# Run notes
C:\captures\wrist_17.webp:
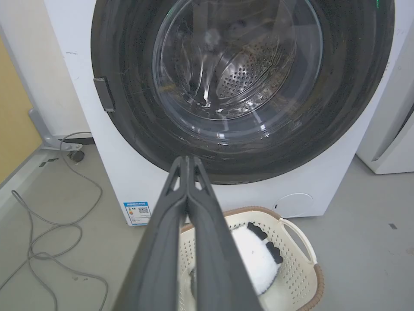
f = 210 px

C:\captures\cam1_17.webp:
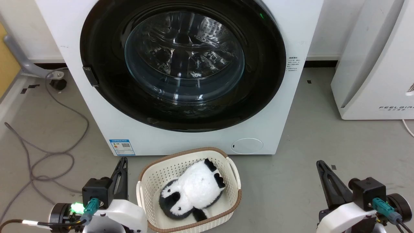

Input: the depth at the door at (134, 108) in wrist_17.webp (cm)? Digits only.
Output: 38.7
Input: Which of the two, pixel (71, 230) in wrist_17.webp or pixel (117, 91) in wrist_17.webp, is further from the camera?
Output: pixel (71, 230) in wrist_17.webp
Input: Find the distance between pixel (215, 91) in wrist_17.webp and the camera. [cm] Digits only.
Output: 45.4
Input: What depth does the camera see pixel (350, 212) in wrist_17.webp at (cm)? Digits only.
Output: 71.6
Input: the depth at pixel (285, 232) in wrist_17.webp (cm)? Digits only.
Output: 50.8
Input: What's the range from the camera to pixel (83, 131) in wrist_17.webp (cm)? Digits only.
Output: 102.0
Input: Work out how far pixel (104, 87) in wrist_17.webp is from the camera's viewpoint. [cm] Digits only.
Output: 34.5
